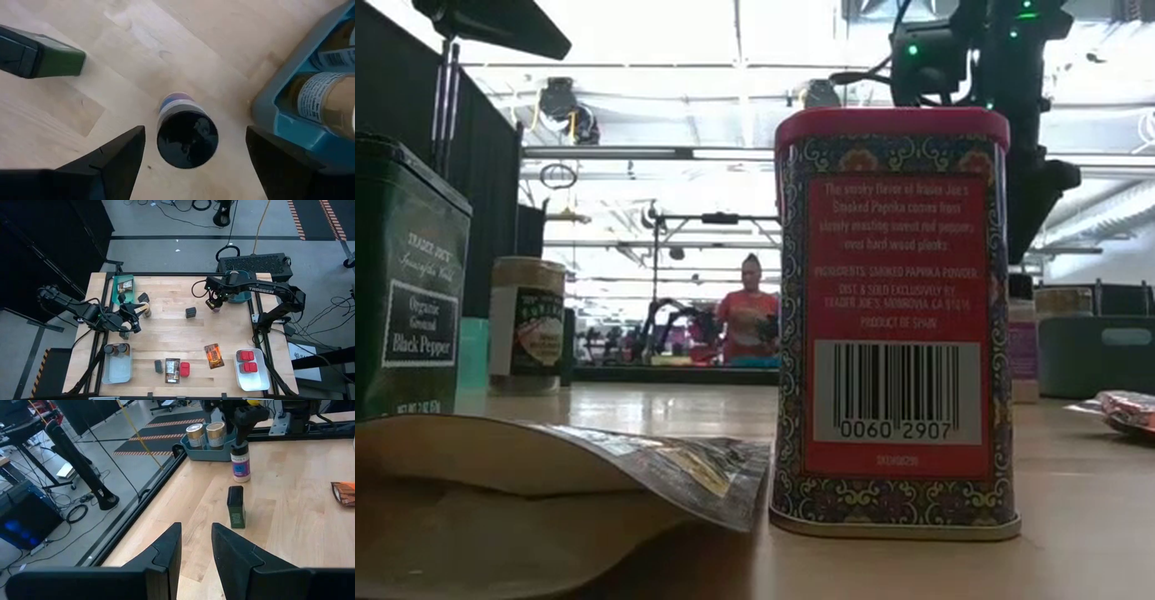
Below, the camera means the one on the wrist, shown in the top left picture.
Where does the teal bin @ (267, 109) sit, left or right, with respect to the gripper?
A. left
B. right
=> B. right
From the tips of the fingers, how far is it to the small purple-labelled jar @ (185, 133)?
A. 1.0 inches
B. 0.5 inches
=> B. 0.5 inches
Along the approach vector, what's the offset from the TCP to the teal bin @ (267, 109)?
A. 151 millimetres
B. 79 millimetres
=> B. 79 millimetres
